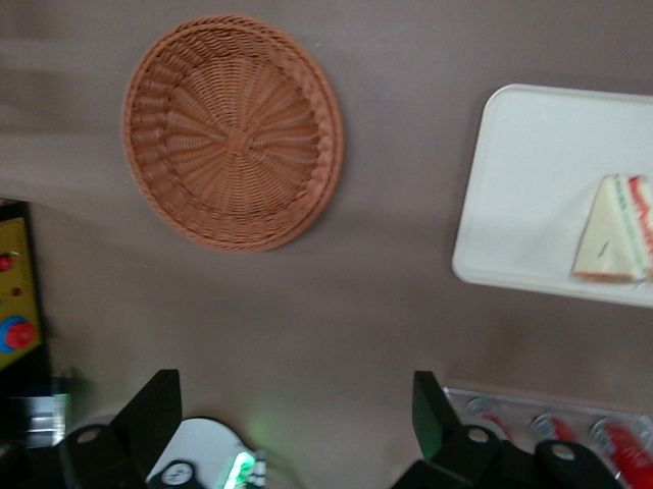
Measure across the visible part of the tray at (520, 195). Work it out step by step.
Actual size ≈ 27.1 cm
Edge pixels: (551, 292), (571, 89)
Size in pixels = √((571 - 551)² + (292 - 89)²) = 204 px
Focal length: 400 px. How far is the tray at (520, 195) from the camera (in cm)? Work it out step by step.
Depth = focal length × actual size / size in pixels = 400 × 27.1 / 204 = 53.1 cm
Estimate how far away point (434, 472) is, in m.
0.08
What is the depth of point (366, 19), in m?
0.49
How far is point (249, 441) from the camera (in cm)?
72.0
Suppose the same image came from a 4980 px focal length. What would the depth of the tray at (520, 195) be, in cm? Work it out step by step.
Depth = focal length × actual size / size in pixels = 4980 × 27.1 / 204 = 661.6 cm
